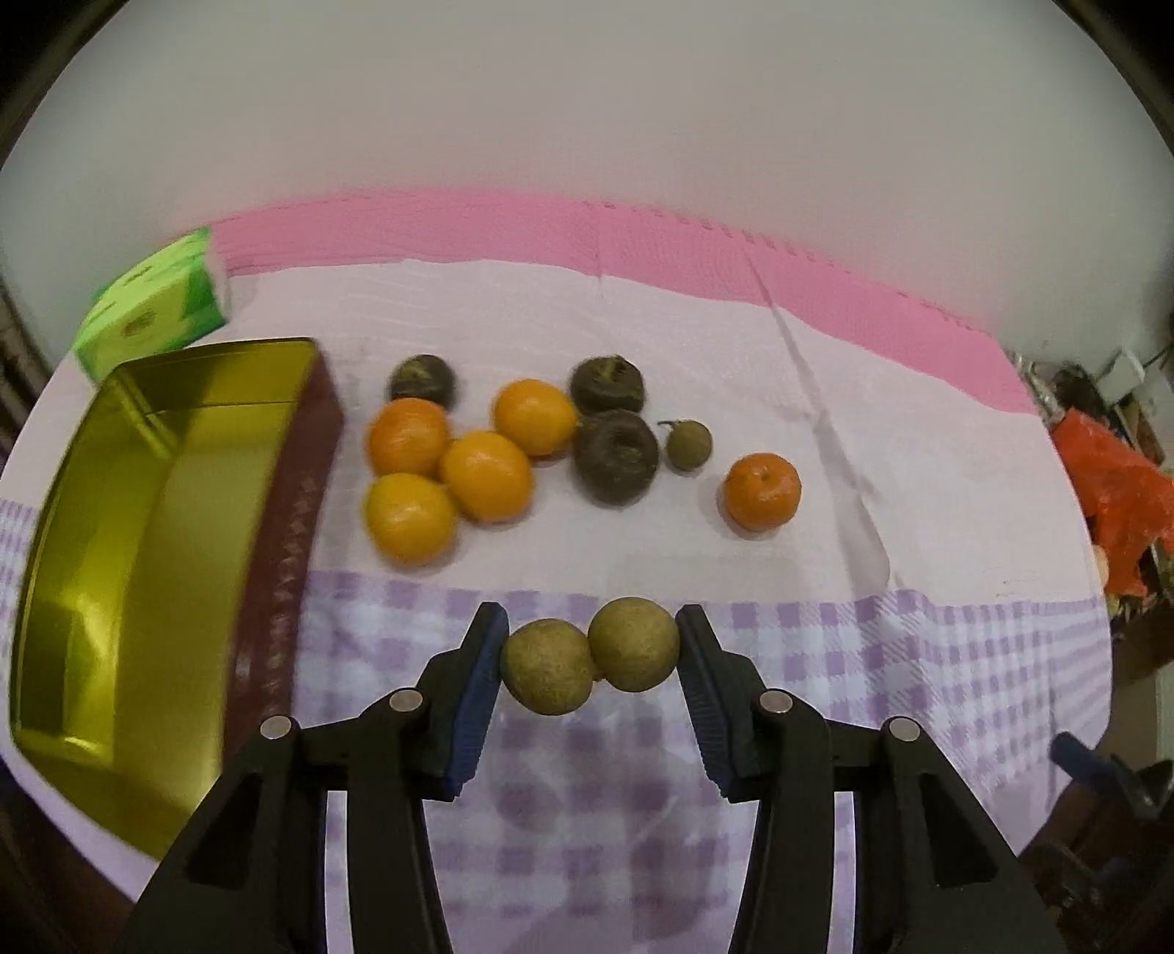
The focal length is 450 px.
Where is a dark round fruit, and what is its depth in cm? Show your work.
Position in the image: (617, 452)
Endpoints: (573, 457), (659, 457)
Span in pixels = 659 − 573 = 86 px
Actual span ≈ 3.6 cm
Distance from the camera = focal length × actual span ÷ span in pixels = 450 × 3.6 ÷ 86 = 18.8 cm
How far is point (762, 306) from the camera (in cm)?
31.3
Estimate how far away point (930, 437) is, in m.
0.25
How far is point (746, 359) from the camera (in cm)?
26.4
